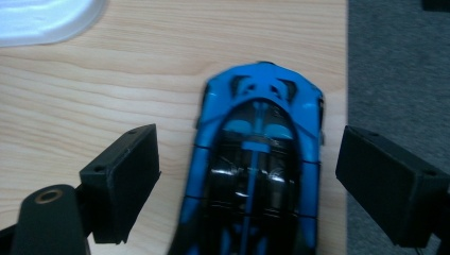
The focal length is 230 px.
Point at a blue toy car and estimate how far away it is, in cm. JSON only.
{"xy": [248, 213], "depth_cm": 10.2}
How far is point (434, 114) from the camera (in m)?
0.765
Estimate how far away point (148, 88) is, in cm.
16.3
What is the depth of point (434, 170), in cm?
6.3
